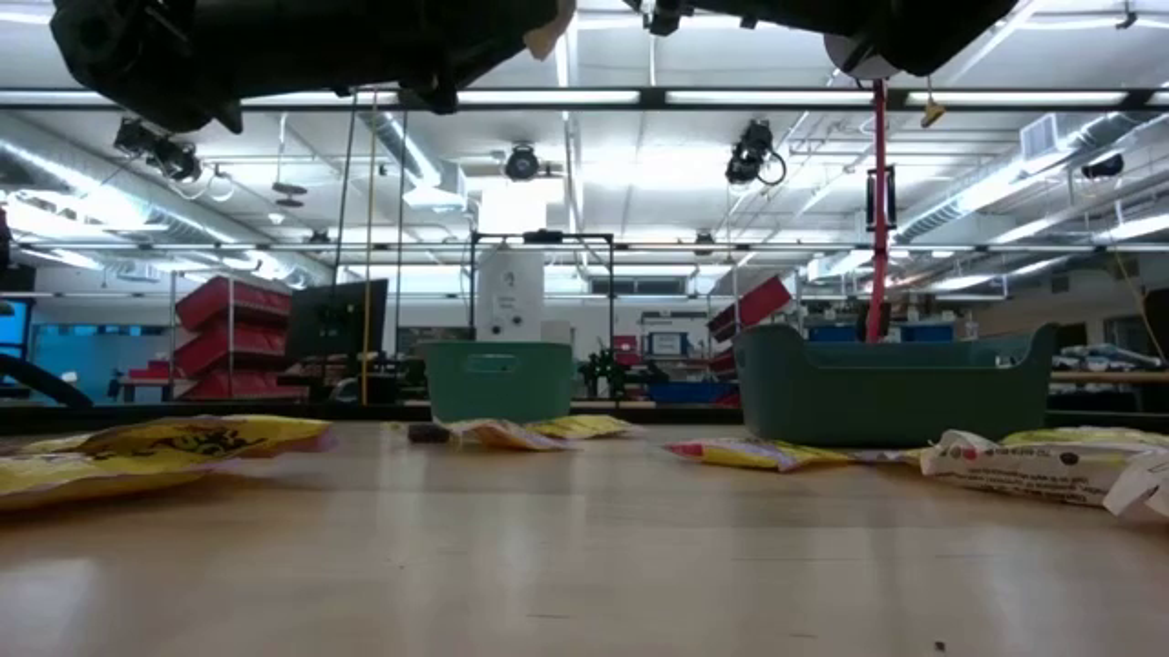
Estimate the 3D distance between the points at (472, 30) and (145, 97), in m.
0.197
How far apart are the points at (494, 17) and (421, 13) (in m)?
0.080
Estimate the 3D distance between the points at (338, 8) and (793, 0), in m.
0.263
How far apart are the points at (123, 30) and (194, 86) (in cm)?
4.4
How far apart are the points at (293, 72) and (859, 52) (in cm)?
33.3
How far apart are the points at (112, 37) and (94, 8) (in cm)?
2.3
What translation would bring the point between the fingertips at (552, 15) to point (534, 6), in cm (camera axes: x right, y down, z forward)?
-1.0, 0.3, -1.7
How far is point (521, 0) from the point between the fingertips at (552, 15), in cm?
2.7
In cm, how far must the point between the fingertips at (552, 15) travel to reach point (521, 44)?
2.7
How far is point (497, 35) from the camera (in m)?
0.353
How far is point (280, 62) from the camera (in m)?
0.345
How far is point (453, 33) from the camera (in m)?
0.343
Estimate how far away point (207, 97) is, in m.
0.337
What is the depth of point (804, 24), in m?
0.365
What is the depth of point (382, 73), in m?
0.363
